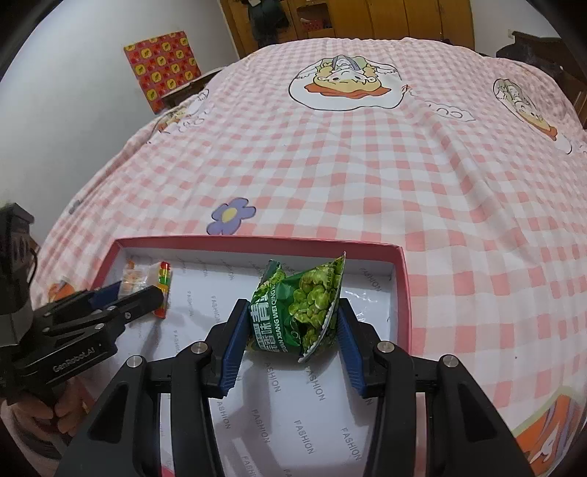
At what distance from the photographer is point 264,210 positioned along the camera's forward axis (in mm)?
206

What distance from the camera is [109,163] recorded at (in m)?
0.434

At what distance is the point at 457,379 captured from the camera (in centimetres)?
5.2

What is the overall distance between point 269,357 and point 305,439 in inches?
2.19

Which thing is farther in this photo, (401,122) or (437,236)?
(401,122)

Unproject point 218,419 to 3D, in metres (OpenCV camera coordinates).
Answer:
(-0.047, 0.108, 0.105)

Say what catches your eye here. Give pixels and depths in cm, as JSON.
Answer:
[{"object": "candy packet", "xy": [146, 278], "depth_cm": 16.1}]

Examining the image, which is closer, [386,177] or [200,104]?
[386,177]

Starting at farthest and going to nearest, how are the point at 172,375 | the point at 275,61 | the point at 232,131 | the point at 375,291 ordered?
the point at 275,61
the point at 232,131
the point at 375,291
the point at 172,375

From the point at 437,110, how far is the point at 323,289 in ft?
1.324

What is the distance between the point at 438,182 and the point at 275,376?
0.221m

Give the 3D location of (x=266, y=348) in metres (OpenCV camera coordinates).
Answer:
(-0.014, 0.052, 0.107)

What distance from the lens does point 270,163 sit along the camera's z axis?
0.856 feet

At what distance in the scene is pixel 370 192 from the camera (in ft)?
0.624

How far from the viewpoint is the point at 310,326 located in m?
0.101

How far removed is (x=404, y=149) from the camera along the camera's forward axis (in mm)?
229

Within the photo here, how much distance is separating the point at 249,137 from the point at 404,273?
1.020ft

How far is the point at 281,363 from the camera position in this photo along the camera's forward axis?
0.119 meters
